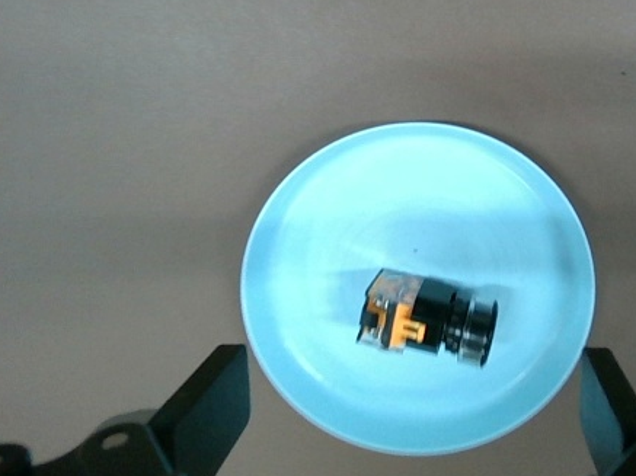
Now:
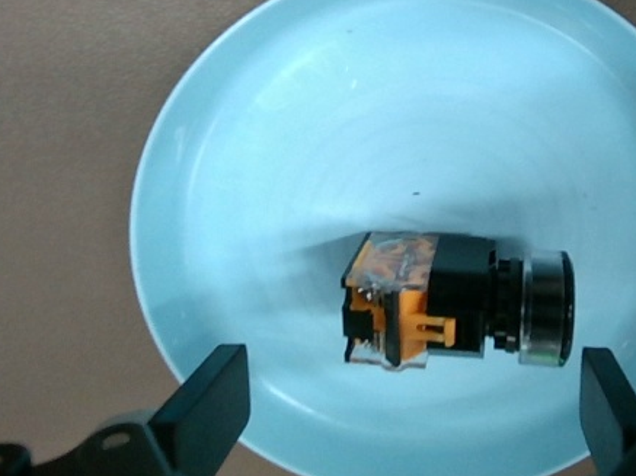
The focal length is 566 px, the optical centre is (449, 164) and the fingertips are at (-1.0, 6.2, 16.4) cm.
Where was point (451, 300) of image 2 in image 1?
[425, 314]
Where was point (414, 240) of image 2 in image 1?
[408, 278]
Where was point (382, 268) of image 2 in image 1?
[388, 289]
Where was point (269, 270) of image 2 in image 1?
[317, 281]
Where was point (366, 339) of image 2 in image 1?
[372, 328]
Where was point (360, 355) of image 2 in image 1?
[366, 338]
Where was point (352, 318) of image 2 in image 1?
[366, 315]
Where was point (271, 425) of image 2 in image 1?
[298, 379]
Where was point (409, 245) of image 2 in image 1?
[406, 280]
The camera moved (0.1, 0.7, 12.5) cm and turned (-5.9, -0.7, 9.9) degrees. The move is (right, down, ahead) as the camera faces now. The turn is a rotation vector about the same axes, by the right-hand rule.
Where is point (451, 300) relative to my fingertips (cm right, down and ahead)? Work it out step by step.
Same point in image 1: (425, 314)
Lens distortion: small
Without the rotation = (425, 314) rotated by (5.9, 0.7, -9.9) degrees = (453, 255)
Parallax in y = 255 - 300 = -45 px
Pixels from centre = 255 - 164 = 91 px
Depth = (focal length * move down - pixels from centre * move ahead) / parallax = (566 * 0.7 - 91 * 12.5) / (-45) = (396.2 - 1137.5) / (-45) = -741.3 / (-45) = 16.5 cm
Right of the camera = (x - centre x) * depth / focal length = (451 - 449) * 16.5 / 566 = 0.1 cm
Down from the camera = (y - centre y) * depth / focal length = (300 - 164) * 16.5 / 566 = 4.0 cm
Offset = (right, down, depth) - fingertips = (0.1, 4.0, 16.5) - (-1.0, 6.2, 16.4) = (1.1, -2.2, 0.1) cm
Between the fingers? no
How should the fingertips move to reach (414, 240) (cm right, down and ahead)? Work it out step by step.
Same point in image 1: (408, 278)
Lens distortion: small, but there's too little parallax to triangulate reliably
Estimated depth: about 18.3 cm
Right of the camera = (x - centre x) * depth / focal length = (414 - 449) * 18.3 / 566 = -1.1 cm
Down from the camera = (y - centre y) * depth / focal length = (240 - 164) * 18.3 / 566 = 2.5 cm
Offset = (right, down, depth) - fingertips = (-1.1, 2.5, 18.3) - (-1.0, 6.2, 16.4) = (-0.1, -3.7, 1.9) cm
Between the fingers? no
